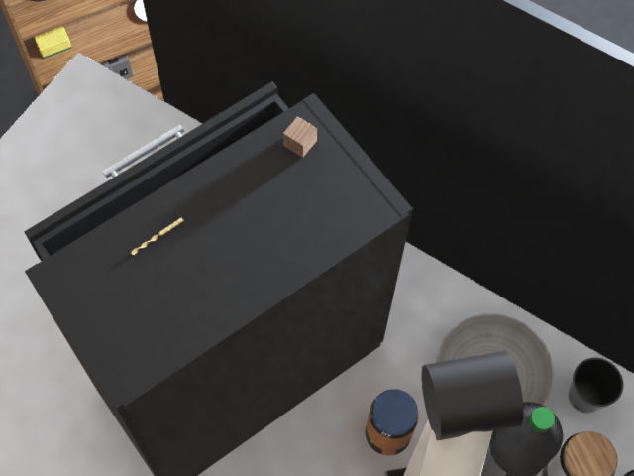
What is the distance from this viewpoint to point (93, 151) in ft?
6.14

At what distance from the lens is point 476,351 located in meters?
1.72

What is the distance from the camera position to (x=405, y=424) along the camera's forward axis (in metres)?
1.53

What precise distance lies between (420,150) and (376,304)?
1.692ft

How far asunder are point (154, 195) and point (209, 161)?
0.08 meters

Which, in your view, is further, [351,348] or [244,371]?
[351,348]

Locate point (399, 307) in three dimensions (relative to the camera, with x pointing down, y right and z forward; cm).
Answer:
(11.8, 13.9, 175.5)

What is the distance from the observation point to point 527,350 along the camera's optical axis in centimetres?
170.9

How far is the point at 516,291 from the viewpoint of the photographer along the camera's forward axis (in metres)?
2.18

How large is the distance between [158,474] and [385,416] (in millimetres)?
341

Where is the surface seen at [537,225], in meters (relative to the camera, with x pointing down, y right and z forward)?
(-0.023, 0.406, 1.920)

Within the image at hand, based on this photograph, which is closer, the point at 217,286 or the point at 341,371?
the point at 217,286

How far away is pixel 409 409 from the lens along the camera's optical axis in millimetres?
1545

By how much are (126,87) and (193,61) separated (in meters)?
0.29

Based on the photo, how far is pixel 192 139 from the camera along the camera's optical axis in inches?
52.83

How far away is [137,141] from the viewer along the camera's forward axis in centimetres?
188.2

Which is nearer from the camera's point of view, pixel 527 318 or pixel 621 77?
pixel 621 77
